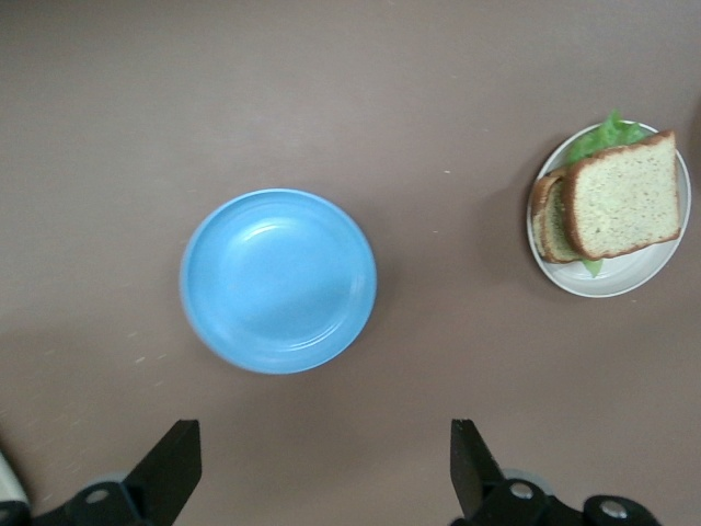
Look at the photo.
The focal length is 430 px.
Does the ray from the fingers go within 30 mm of the blue plate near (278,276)?
No.
Fingertips: closer than 1000 mm to the toast slice near (619,192)?
Yes.
What's the distance to the blue plate from the camera position?
Roughly 456 mm.
